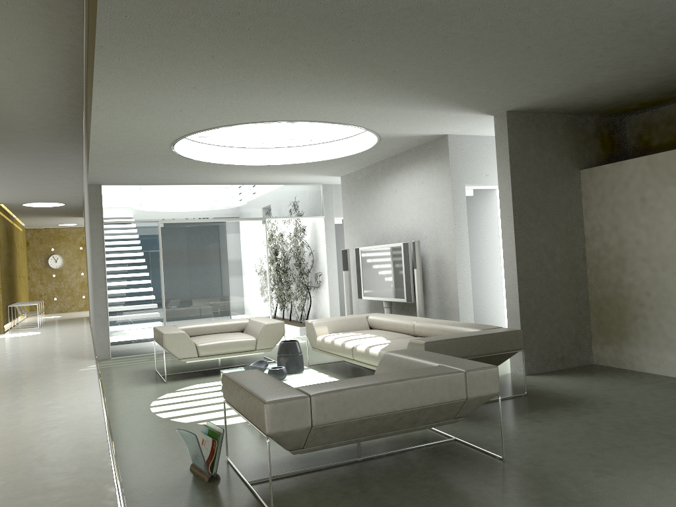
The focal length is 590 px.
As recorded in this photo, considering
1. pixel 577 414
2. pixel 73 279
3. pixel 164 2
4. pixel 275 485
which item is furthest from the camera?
pixel 73 279

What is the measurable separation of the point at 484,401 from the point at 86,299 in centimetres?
2202

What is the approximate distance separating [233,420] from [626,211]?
4271mm

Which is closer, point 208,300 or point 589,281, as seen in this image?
point 589,281

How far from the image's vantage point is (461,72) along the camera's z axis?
15.2ft

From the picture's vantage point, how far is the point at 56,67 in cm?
562

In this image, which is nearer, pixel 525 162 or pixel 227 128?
pixel 525 162

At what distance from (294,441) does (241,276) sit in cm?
696

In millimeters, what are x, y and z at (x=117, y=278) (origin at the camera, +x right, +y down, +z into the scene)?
(-3444, 396, 9130)

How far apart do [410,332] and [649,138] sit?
3.37 metres

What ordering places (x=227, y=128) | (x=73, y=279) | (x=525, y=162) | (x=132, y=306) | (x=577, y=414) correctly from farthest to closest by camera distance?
(x=73, y=279) → (x=132, y=306) → (x=227, y=128) → (x=525, y=162) → (x=577, y=414)

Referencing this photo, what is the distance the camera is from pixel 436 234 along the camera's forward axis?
7.27 m

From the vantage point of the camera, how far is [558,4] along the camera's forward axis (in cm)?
347

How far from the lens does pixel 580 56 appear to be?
14.5 feet

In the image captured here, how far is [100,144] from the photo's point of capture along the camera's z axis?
20.8 feet

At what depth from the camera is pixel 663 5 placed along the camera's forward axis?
3.57 metres

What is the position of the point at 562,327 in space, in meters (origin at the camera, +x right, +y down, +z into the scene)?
(2.36, 0.78, 6.16)

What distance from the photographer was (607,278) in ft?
20.0

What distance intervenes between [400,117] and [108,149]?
3.31 meters

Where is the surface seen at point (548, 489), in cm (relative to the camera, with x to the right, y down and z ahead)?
(110, 124, 307)

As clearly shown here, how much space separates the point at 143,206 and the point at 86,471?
6109 millimetres

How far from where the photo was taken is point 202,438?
371 cm

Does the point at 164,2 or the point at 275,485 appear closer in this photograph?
the point at 164,2
